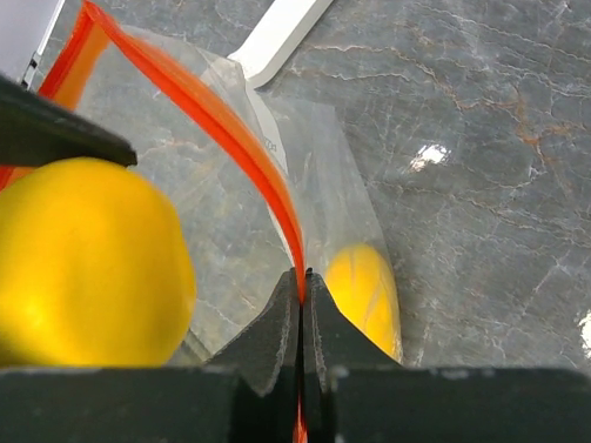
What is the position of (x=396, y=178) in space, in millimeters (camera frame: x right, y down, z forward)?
(73, -31, 328)

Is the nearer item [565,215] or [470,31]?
[565,215]

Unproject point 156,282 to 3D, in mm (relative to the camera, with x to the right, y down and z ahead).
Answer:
(-38, 17, 127)

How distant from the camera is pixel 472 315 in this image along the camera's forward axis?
30.3 cm

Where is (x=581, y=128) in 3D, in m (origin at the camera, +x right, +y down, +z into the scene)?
(0.173, -0.056, 0.270)

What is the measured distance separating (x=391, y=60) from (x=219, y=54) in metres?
0.159

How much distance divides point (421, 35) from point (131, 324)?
0.284 metres

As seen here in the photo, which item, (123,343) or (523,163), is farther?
(523,163)

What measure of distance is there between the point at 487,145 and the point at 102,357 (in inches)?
10.50

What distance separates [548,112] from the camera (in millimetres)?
279

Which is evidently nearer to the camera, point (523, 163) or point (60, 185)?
point (60, 185)

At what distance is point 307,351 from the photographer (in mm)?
89

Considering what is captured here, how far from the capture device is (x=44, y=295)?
0.104 m

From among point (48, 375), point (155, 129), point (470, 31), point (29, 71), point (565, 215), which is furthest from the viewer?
point (29, 71)

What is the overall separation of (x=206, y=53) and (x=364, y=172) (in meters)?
0.176

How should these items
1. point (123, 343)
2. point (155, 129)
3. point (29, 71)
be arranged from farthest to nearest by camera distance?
point (29, 71) → point (155, 129) → point (123, 343)

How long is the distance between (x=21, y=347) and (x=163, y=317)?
1.40 inches

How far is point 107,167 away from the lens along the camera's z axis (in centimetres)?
12.9

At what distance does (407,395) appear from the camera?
33 millimetres

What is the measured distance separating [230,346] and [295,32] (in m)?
0.310

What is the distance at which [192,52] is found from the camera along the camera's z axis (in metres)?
0.412

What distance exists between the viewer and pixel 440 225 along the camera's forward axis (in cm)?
31.3

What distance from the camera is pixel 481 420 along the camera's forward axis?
0.103ft
